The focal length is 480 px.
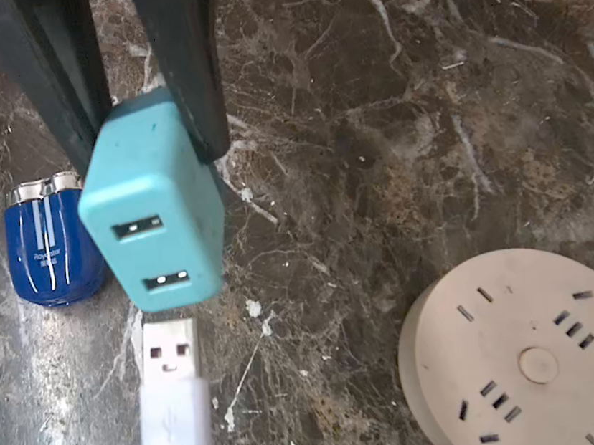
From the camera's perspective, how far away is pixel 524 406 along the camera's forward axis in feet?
0.77

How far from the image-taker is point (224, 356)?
0.26 meters

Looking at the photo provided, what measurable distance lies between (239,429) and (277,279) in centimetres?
7.8

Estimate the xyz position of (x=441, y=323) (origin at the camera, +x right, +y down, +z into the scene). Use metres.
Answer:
(0.063, 0.044, 0.245)

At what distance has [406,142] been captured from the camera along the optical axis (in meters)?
0.31

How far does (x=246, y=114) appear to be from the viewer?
1.013 ft

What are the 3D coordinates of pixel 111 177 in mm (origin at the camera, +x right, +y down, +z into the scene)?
(-43, -10, 105)

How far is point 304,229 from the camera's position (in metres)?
0.29

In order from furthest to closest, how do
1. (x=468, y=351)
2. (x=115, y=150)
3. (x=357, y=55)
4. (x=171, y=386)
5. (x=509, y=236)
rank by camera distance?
(x=357, y=55) → (x=509, y=236) → (x=468, y=351) → (x=115, y=150) → (x=171, y=386)

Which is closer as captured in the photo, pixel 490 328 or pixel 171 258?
pixel 171 258

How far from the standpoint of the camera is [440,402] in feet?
0.77

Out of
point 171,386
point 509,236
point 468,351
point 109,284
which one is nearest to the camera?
point 171,386

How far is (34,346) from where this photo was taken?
251 mm

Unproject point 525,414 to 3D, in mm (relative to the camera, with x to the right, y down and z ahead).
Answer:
(93, 77, 235)

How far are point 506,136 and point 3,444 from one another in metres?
0.33

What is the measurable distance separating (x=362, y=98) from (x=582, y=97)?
0.12 meters

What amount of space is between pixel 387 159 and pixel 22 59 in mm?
229

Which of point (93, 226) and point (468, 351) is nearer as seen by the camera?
point (93, 226)

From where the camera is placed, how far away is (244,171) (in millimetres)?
296

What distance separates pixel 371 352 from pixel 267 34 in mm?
200

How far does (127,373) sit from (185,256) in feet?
0.55

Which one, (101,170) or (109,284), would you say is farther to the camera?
(109,284)

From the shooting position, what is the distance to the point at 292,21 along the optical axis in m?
0.33
